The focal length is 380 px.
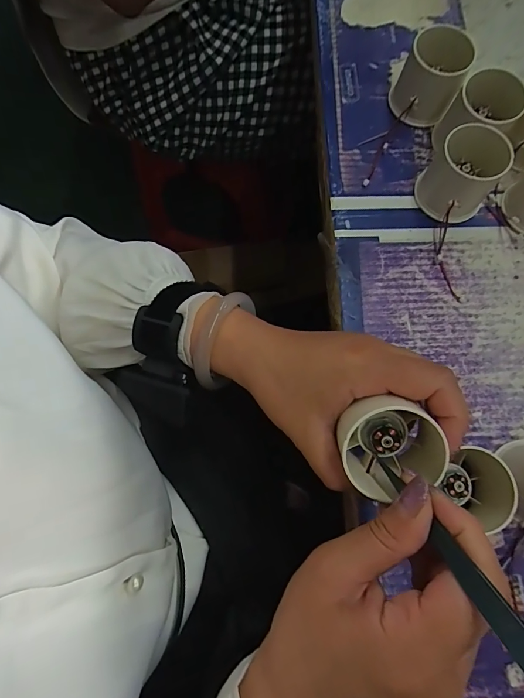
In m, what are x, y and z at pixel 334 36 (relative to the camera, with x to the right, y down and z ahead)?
(0.072, -0.311, 0.378)

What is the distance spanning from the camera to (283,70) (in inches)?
19.37

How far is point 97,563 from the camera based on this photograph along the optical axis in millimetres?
189

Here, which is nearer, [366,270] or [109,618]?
[109,618]

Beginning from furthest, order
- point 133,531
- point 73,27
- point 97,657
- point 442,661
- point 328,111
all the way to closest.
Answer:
point 73,27 → point 328,111 → point 133,531 → point 97,657 → point 442,661

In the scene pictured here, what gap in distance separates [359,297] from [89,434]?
21.9cm

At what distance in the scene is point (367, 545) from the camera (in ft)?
0.55

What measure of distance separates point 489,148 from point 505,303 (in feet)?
0.40

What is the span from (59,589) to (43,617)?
11 mm

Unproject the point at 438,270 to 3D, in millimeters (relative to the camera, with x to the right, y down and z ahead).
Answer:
(145, -65, 314)

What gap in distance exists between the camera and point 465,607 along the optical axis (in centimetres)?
13.5

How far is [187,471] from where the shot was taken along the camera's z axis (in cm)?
30.1

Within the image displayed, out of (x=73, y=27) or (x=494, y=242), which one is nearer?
(x=494, y=242)

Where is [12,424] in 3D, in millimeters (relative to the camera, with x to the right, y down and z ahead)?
(-113, 34, 172)

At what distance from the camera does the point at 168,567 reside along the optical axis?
0.752 feet

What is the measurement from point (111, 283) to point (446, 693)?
27.2cm

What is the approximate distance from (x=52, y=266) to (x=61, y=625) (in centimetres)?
21.7

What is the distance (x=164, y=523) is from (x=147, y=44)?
55.0cm

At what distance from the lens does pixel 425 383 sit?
18.8 centimetres

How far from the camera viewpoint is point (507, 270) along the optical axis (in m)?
0.31

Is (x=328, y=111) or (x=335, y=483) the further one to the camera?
(x=328, y=111)

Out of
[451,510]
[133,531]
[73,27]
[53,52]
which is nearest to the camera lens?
[451,510]

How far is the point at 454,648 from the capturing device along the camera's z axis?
5.24 inches
